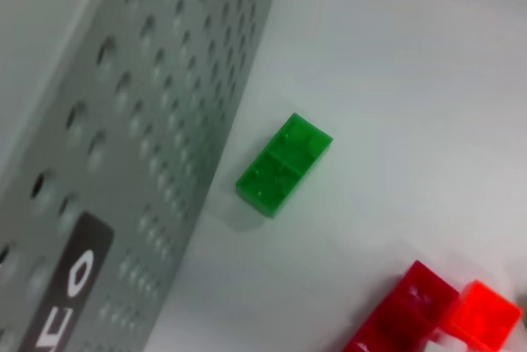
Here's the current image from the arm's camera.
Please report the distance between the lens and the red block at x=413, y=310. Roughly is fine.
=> 19 cm
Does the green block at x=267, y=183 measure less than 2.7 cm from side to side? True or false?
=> true
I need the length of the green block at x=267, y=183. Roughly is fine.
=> 3 cm
